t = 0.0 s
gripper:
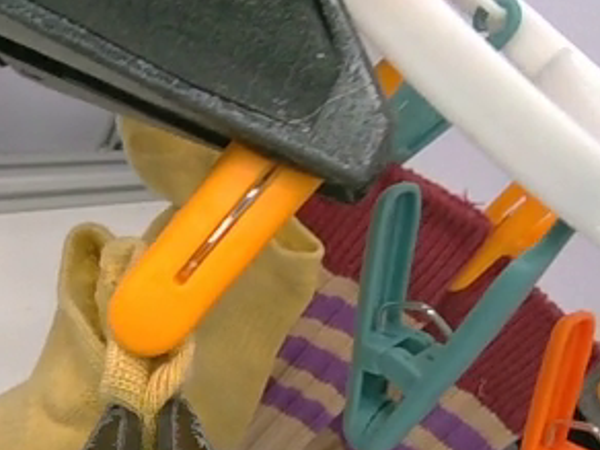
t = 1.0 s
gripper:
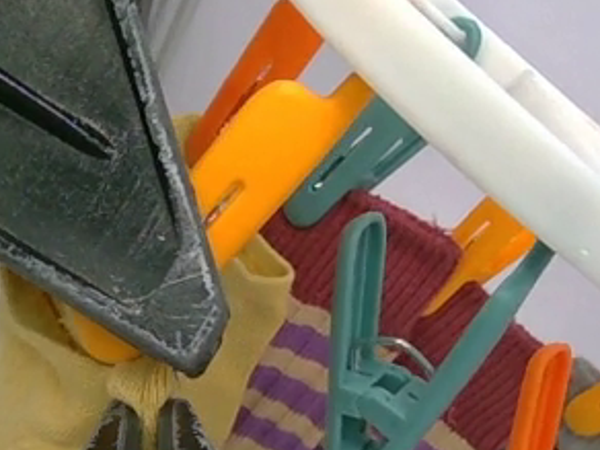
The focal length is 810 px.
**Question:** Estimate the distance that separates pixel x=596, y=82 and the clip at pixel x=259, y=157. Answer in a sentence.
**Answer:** distance from pixel x=596, y=82 to the clip at pixel x=259, y=157 is roughly 46.8 cm

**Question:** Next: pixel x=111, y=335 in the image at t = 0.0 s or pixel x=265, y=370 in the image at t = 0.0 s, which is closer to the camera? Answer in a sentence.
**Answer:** Comparing pixel x=111, y=335 in the image at t = 0.0 s and pixel x=265, y=370 in the image at t = 0.0 s, the smaller distance from the camera belongs to pixel x=111, y=335 in the image at t = 0.0 s.

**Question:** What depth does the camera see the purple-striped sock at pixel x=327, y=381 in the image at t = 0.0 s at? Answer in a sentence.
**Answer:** The purple-striped sock at pixel x=327, y=381 in the image at t = 0.0 s lies at roughly 30.0 cm from the camera.

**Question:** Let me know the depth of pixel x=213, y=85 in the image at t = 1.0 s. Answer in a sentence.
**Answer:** Pixel x=213, y=85 in the image at t = 1.0 s sits 83.7 cm from the camera.

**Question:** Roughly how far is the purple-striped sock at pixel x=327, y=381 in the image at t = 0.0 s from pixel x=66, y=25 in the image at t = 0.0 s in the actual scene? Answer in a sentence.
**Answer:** Going straight from the purple-striped sock at pixel x=327, y=381 in the image at t = 0.0 s to pixel x=66, y=25 in the image at t = 0.0 s covers 20.1 cm.

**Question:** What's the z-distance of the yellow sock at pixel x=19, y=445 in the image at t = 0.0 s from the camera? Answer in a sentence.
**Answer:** The range from the camera to the yellow sock at pixel x=19, y=445 in the image at t = 0.0 s is 15.4 cm.

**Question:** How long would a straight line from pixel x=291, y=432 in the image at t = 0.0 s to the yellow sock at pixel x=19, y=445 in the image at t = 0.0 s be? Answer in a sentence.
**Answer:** Pixel x=291, y=432 in the image at t = 0.0 s and the yellow sock at pixel x=19, y=445 in the image at t = 0.0 s sit about 17.3 cm from each other.

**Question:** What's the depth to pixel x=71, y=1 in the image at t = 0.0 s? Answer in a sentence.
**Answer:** The picture puts pixel x=71, y=1 in the image at t = 0.0 s at a depth of 12.9 cm.

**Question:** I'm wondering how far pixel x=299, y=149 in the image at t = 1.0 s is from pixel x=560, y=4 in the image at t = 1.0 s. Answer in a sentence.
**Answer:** The actual distance between pixel x=560, y=4 in the image at t = 1.0 s and pixel x=299, y=149 in the image at t = 1.0 s is close to 48.3 cm.

